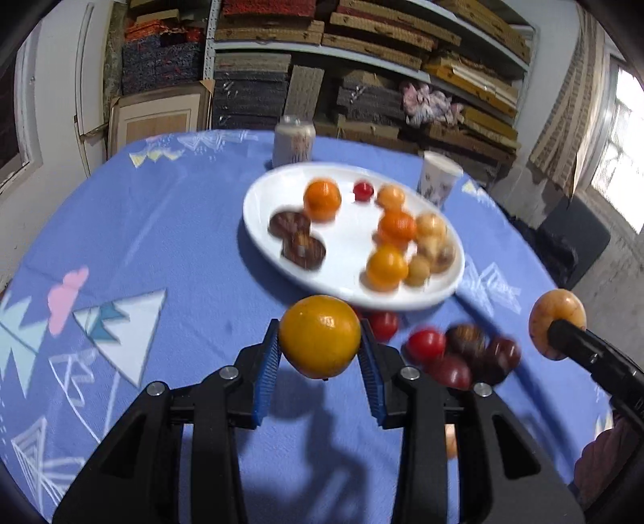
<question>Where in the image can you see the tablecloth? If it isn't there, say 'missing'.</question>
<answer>170,257</answer>
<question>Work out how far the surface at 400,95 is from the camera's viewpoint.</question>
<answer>roughly 105.8 cm</answer>
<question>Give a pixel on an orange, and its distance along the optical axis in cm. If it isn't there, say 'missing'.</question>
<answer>320,336, 9.4 cm</answer>
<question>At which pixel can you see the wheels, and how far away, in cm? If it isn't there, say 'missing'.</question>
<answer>missing</answer>
